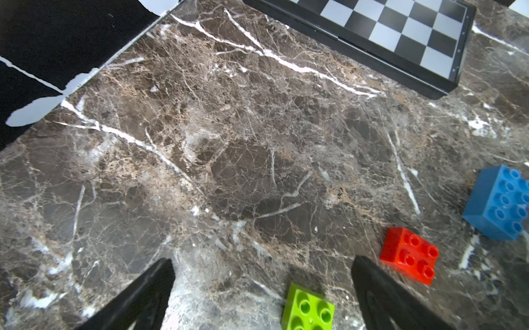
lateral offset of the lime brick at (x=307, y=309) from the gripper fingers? Right: 3.6 cm.
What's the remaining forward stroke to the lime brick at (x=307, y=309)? Roughly 1.3 cm.
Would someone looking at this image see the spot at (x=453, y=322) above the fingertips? No.
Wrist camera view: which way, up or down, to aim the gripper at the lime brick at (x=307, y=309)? Down.
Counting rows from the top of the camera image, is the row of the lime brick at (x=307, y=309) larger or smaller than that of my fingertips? Larger.
